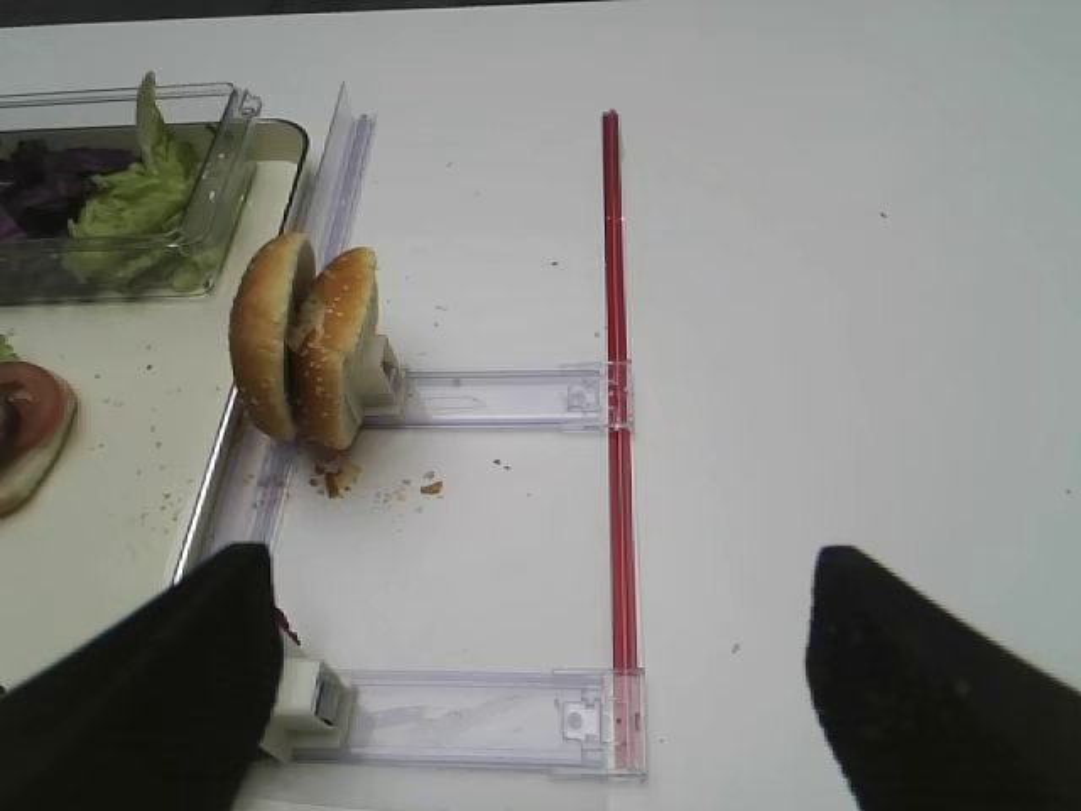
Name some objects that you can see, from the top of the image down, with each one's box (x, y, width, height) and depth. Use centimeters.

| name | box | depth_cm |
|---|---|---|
| green lettuce | [64, 73, 140, 218] | 48.6 |
| clear plastic container | [0, 83, 262, 221] | 51.0 |
| red strip | [603, 110, 35, 561] | 35.6 |
| beige tray | [0, 122, 307, 566] | 38.4 |
| purple cabbage | [0, 140, 137, 102] | 49.7 |
| tomato slice | [0, 362, 68, 98] | 40.1 |
| clear plastic rail | [365, 363, 265, 68] | 41.5 |
| clear plastic rail | [292, 671, 353, 108] | 32.3 |

